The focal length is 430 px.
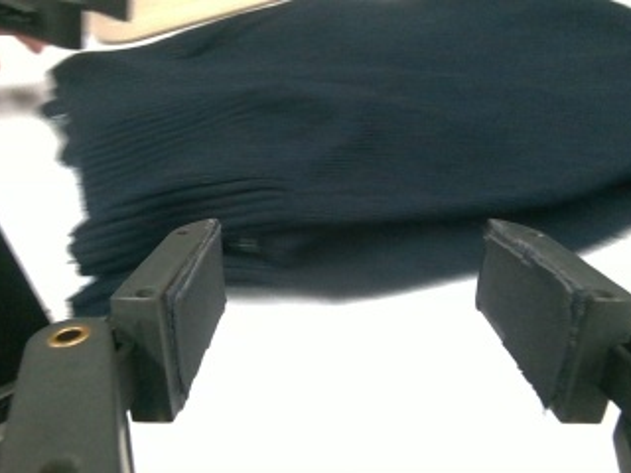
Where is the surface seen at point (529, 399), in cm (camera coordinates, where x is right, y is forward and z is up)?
(6.1, 12.2, -4.7)

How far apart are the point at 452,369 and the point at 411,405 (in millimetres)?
18

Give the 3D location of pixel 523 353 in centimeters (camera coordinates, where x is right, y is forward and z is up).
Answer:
(4.1, 8.3, -2.3)

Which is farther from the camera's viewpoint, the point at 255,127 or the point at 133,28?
the point at 133,28

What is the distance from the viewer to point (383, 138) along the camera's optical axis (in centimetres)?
17.1

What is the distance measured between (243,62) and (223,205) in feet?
0.401

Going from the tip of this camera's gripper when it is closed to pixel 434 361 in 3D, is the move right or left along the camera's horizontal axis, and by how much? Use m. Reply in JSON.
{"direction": "right", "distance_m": 0.028}

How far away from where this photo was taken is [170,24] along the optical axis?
357 millimetres

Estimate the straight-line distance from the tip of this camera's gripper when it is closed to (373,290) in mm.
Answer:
44

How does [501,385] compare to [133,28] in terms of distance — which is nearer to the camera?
[501,385]

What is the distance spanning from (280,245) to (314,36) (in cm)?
15.9

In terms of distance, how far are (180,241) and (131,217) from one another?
0.236ft

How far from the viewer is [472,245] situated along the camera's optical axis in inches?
6.19

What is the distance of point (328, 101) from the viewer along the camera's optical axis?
17.9 cm

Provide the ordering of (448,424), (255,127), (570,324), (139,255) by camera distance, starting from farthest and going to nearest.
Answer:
(255,127)
(139,255)
(448,424)
(570,324)

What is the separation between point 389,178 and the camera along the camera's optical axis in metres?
0.161

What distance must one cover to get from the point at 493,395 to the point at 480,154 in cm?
9.3

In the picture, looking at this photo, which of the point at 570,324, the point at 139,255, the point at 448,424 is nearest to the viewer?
the point at 570,324

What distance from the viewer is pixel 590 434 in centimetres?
10.4

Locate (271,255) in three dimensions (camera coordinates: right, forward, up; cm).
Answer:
(-1.6, 15.3, -0.7)

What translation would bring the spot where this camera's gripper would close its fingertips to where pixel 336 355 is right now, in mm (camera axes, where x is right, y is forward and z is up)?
(-3, 23, -31)

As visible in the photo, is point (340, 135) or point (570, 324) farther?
point (340, 135)

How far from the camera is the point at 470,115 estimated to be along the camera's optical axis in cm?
18.4

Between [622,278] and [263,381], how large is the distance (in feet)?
0.428

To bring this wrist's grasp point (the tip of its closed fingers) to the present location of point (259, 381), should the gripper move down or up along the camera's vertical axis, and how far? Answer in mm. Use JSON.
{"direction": "down", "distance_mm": 38}

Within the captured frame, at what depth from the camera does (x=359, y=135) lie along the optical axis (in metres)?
0.170

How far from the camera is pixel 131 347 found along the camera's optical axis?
0.226 ft
